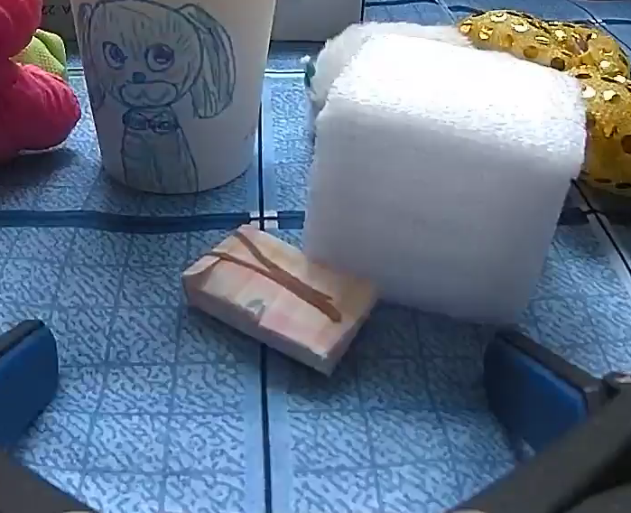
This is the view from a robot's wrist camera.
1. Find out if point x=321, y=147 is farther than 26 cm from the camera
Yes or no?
no
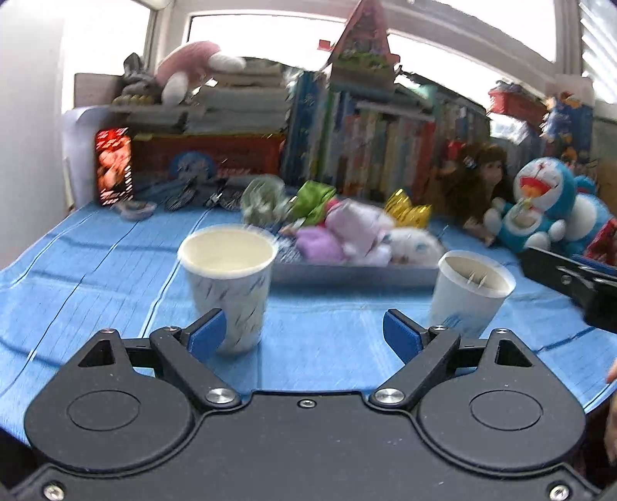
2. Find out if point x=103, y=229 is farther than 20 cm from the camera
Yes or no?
yes
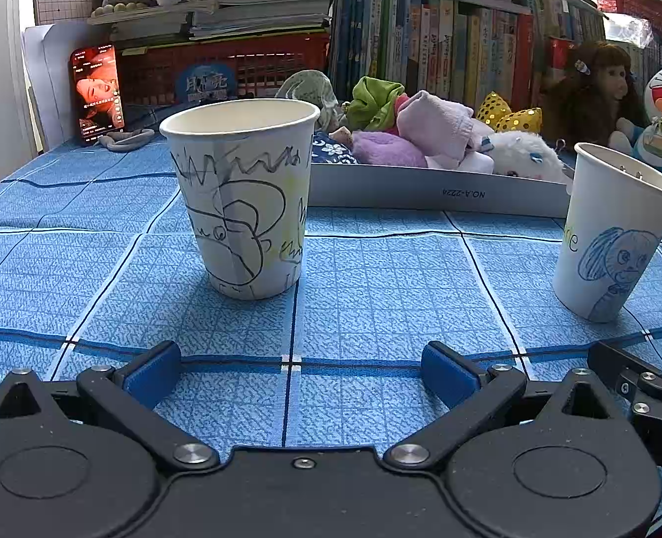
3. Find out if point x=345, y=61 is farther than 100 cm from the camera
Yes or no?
no
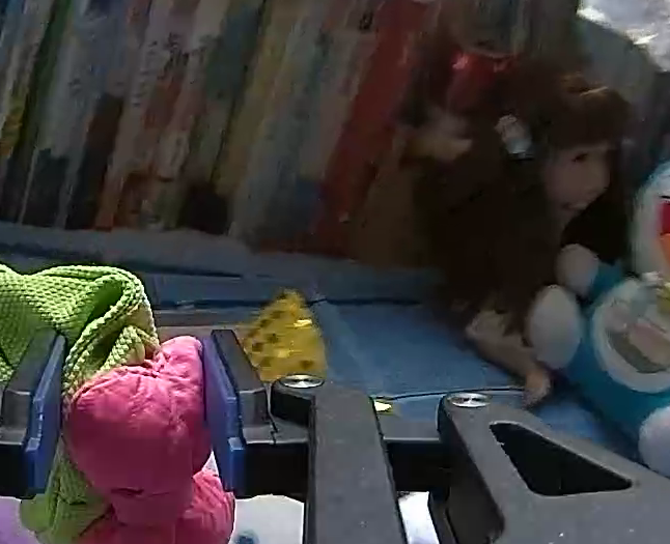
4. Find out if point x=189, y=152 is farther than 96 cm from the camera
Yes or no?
no
